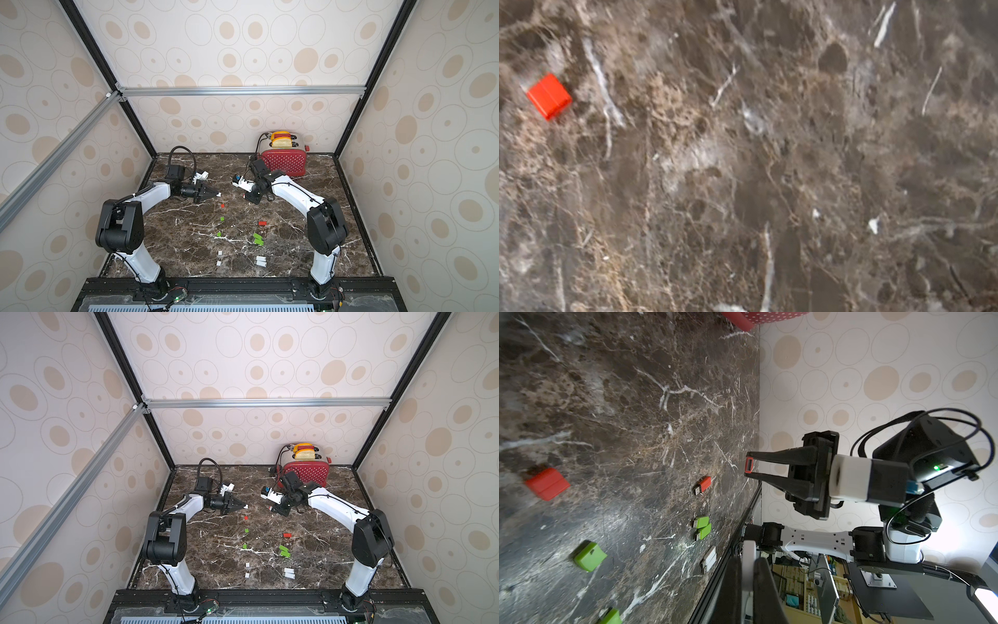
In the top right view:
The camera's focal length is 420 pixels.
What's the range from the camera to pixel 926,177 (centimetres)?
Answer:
That's 26.6 centimetres.
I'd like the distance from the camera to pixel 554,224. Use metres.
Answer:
Around 0.193 metres.
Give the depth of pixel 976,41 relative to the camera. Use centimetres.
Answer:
It's 29.5 centimetres away.
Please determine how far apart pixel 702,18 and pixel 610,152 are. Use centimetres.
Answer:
The distance is about 8.5 centimetres.
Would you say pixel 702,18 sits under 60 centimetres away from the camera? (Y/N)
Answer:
Y.
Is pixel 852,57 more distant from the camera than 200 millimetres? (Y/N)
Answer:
Y.
